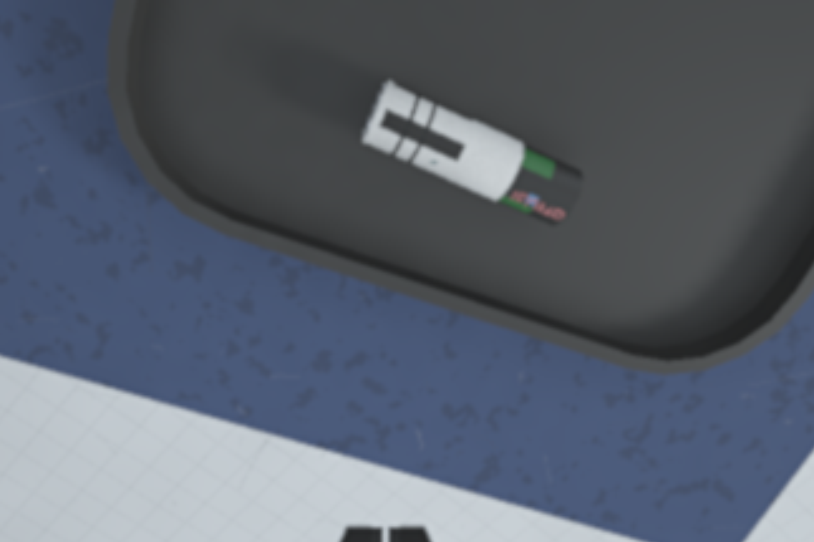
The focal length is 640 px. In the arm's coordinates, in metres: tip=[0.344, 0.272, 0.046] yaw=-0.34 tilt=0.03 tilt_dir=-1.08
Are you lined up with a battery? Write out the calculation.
Battery: pixel (472, 155)
Where the gripper would land: (379, 338)
Error right in the image ≈ 0.020 m
Error up in the image ≈ 0.054 m
Image right, in the arm's axes = (cos(yaw), sin(yaw)) = (cos(-0.34), sin(-0.34)) = (0.943, -0.333)
Image up, in the arm's axes = (-sin(yaw), cos(yaw)) = (0.333, 0.943)
Move = error right * image right + error up * image up = 0.020 * (0.943, -0.333) + 0.054 * (0.333, 0.943) = (0.037, 0.044) m
Target = tip + move = (0.344, 0.272) + (0.037, 0.044) = (0.381, 0.316) m
Distance to move = sqrt(0.037^2 + 0.044^2) = 0.057 m
Lined up (within 0.02 m)? 0.057 >= 0.02, so no
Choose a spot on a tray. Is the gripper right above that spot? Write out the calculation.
Tray: pixel (565, 28)
Where the gripper would land: (379, 338)
Error right in the image ≈ 0.042 m
Error up in the image ≈ 0.079 m
Image right, in the arm's axes = (cos(yaw), sin(yaw)) = (cos(-0.34), sin(-0.34)) = (0.943, -0.333)
Image up, in the arm's axes = (-sin(yaw), cos(yaw)) = (0.333, 0.943)
Move = error right * image right + error up * image up = 0.042 * (0.943, -0.333) + 0.079 * (0.333, 0.943) = (0.066, 0.061) m
Target = tip + move = (0.344, 0.272) + (0.066, 0.061) = (0.410, 0.333) m
Distance to move = sqrt(0.066^2 + 0.061^2) = 0.090 m
Lined up (within 0.02 m)? 0.090 >= 0.02, so no
